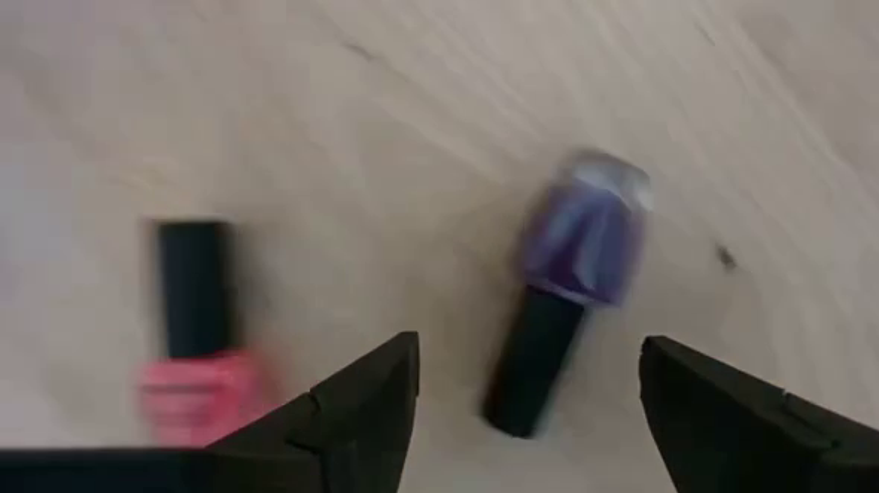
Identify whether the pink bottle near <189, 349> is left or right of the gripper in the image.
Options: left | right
left
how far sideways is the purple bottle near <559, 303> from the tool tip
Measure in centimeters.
Right by 0.7 centimetres
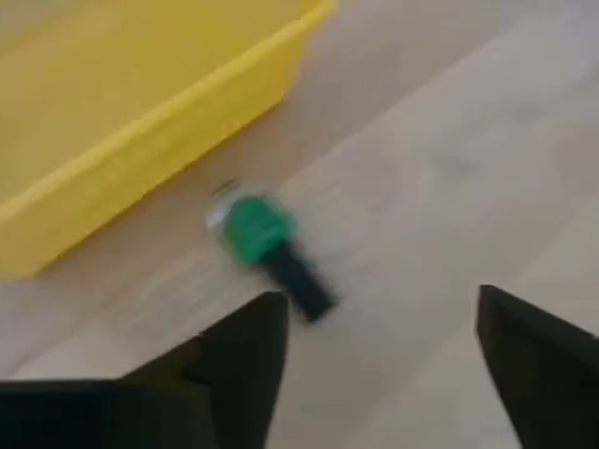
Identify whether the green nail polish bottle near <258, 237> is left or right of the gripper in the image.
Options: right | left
left
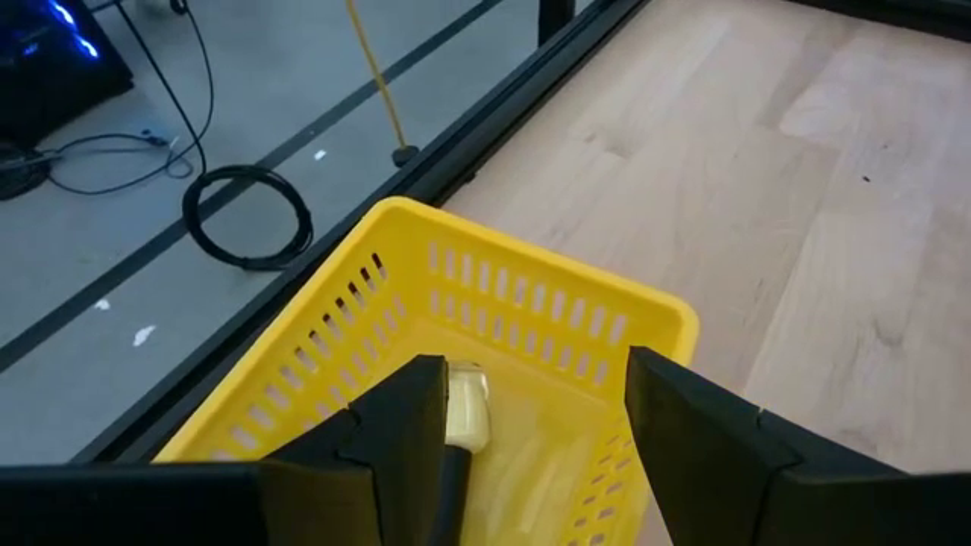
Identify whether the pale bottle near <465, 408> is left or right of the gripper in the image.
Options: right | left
left
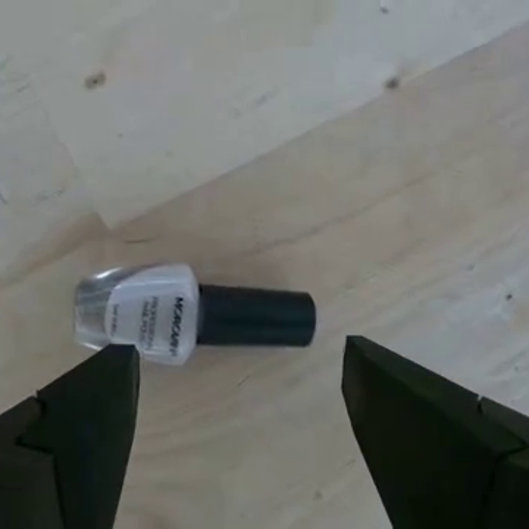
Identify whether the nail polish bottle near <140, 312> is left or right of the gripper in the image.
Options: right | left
left
